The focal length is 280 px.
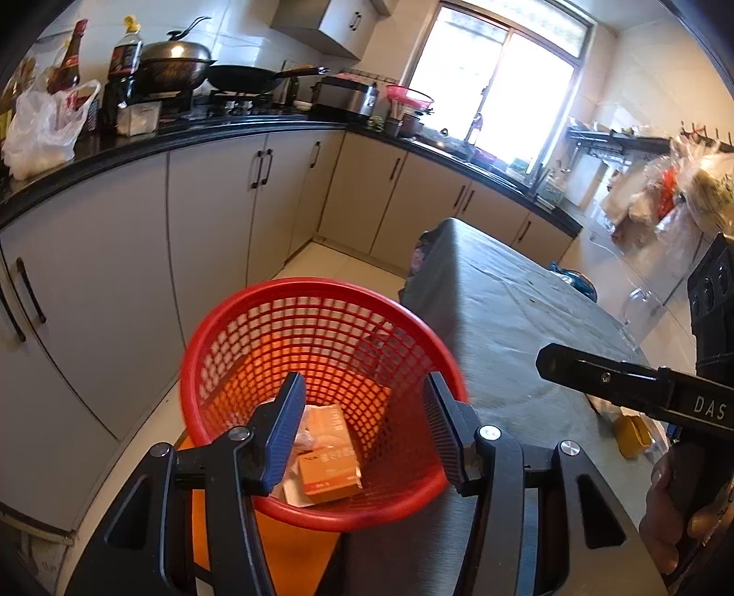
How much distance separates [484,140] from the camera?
1.607 m

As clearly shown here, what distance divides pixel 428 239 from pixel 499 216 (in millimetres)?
944

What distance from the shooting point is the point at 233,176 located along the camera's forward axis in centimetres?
66.9

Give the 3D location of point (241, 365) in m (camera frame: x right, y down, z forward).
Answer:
(-0.113, 0.055, 0.238)

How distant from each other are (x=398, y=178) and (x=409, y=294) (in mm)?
1001

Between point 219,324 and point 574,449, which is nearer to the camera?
point 574,449

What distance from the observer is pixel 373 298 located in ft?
0.856

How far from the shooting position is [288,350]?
282 millimetres

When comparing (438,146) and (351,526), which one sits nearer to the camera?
(351,526)

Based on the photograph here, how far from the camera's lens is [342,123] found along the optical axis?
3.925ft

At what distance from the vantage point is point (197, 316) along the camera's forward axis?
79.4 centimetres

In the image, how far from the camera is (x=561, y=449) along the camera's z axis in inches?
2.41

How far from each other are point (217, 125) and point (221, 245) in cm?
38.3

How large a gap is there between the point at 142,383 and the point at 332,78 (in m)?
1.589

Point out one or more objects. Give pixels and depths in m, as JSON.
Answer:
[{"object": "orange carton", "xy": [328, 474], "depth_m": 0.241}, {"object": "grey-clothed table", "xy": [504, 312], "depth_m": 0.341}, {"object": "red basket", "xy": [220, 348], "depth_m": 0.196}]

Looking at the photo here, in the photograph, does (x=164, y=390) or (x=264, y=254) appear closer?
(x=164, y=390)

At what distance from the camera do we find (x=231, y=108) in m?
0.628

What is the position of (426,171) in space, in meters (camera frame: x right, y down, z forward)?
(0.324, -0.704, 1.336)
